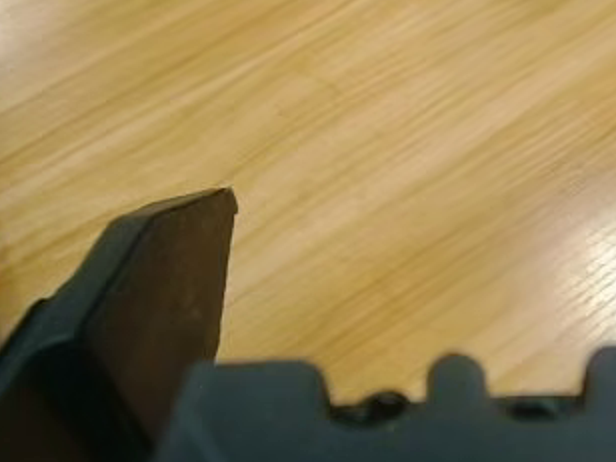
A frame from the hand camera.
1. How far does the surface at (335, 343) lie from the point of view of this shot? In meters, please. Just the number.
0.260
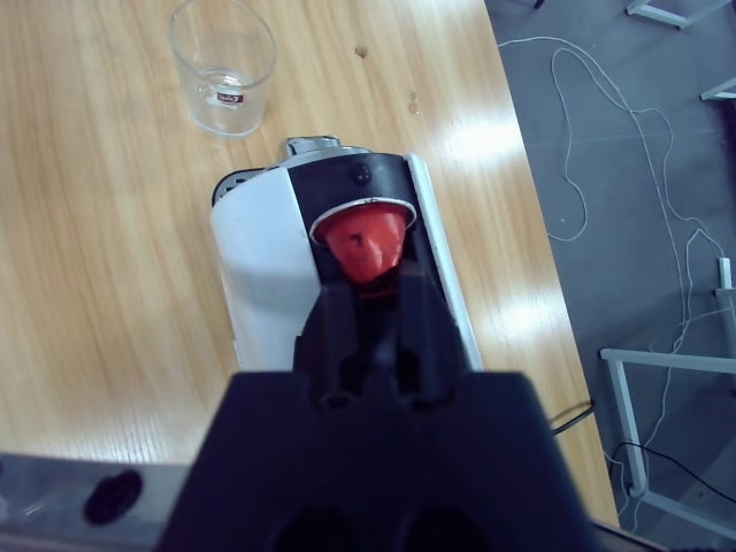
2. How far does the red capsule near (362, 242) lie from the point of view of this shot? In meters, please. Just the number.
0.109
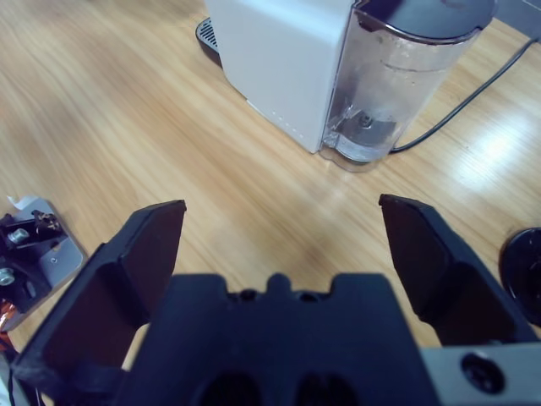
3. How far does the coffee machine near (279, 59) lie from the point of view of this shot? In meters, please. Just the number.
0.239
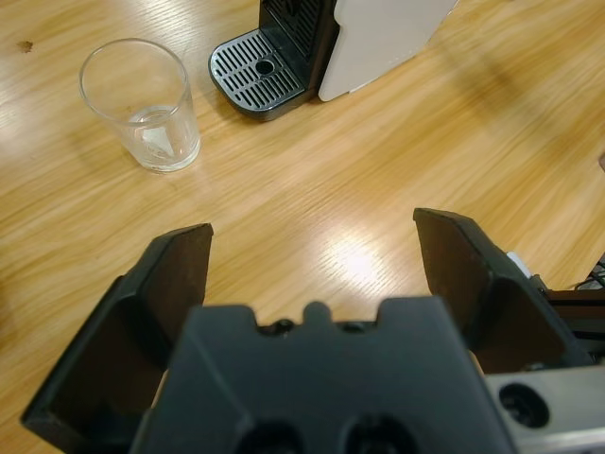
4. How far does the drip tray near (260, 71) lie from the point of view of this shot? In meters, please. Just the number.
0.287
